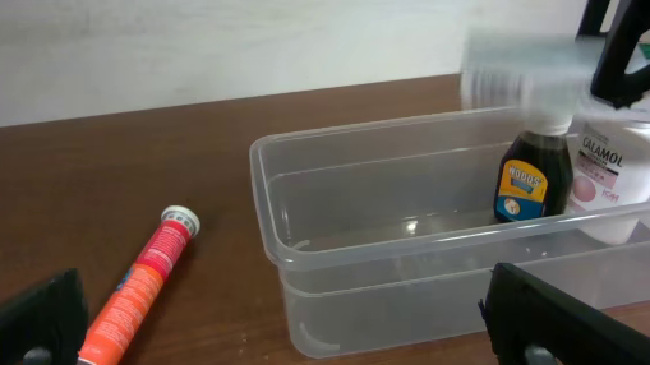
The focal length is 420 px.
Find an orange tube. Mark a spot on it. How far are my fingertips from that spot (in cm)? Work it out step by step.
Where the fingertips would meet: at (286, 288), depth ≈ 9.5 cm
Orange tube: at (111, 332), depth ≈ 25.9 cm
Forward = object depth − fingertip depth = 25.9 − 9.5 = 16.4 cm
Right of the fingertips ≈ -11.2 cm
Down from the fingertips ≈ 8.6 cm
Distance = √(forward² + right² + down²) = √(16.4² + (-11.2)² + 8.6²) = 21.6 cm
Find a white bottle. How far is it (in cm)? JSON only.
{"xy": [622, 153], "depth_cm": 30.1}
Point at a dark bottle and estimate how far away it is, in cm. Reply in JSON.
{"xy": [534, 184], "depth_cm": 31.8}
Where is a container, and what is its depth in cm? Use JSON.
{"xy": [386, 260], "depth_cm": 21.8}
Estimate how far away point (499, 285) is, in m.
0.090
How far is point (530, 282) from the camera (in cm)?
8.1
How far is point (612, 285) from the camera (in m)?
0.270
